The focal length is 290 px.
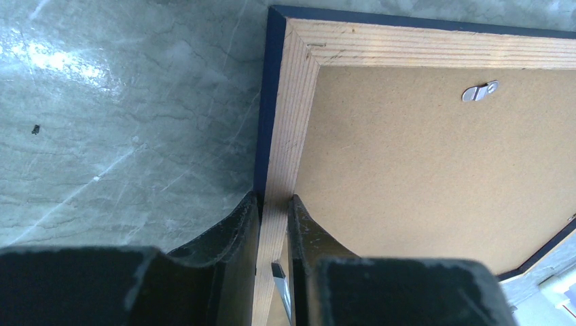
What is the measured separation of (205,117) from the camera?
4.70 inches

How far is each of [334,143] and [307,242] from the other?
67 mm

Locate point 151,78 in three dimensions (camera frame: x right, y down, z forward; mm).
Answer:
(-48, -31, 103)

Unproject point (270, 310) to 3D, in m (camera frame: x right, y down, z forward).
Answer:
(-0.014, 0.114, 0.230)

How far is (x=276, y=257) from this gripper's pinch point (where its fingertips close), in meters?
0.04

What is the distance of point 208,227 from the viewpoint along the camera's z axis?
0.529 ft

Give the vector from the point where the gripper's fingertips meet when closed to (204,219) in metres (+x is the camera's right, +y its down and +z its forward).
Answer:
(-0.038, 0.011, 0.007)

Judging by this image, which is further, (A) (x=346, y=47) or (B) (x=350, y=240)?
(B) (x=350, y=240)

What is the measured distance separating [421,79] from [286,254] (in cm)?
12.3

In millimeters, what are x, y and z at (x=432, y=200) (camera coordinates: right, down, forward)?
(104, 26, 208)

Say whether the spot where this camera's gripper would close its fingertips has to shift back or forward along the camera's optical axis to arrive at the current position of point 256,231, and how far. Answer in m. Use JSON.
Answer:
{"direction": "back", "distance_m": 0.024}

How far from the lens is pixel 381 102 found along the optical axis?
0.14 m

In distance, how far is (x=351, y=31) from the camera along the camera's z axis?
99 mm

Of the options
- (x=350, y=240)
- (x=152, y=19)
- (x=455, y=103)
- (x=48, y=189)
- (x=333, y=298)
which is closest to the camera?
(x=333, y=298)

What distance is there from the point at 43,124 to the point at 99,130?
0.054 ft

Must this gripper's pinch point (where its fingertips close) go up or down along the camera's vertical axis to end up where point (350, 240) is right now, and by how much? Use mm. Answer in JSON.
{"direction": "down", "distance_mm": 35}

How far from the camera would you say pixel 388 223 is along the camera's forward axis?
207mm

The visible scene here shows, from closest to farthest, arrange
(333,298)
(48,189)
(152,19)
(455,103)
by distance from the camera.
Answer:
(333,298) < (152,19) < (48,189) < (455,103)

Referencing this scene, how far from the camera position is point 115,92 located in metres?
0.10

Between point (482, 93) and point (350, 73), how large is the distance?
85 mm

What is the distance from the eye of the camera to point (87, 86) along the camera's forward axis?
0.320 ft

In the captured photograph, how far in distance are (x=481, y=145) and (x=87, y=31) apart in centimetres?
21.0

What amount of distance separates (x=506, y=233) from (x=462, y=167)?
18.0 centimetres

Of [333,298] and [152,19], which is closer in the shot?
[333,298]

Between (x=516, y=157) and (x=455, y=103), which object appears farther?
(x=516, y=157)

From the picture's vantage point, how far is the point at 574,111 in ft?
0.65

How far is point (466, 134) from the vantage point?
0.566 ft
